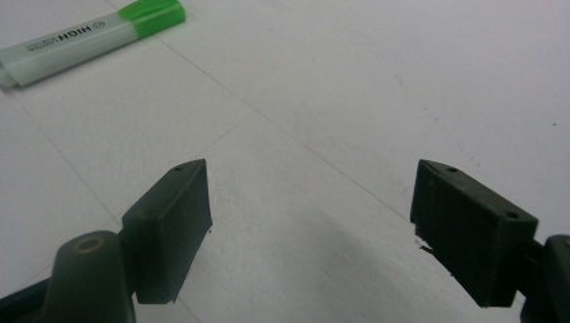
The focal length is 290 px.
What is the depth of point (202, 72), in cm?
19.1
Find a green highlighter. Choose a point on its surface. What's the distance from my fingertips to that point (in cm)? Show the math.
Where the fingertips would meet: pixel (307, 178), depth ≈ 11.2 cm
Green highlighter: pixel (36, 58), depth ≈ 17.2 cm
Forward = object depth - fingertip depth = 17.2 - 11.2 = 6.0 cm
Right of the fingertips ≈ -15.5 cm
Down from the fingertips ≈ -6.7 cm
Total distance = √(forward² + right² + down²) = √(6.0² + (-15.5)² + (-6.7)²) = 17.9 cm
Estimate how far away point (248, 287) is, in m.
0.123
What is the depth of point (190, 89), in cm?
18.3
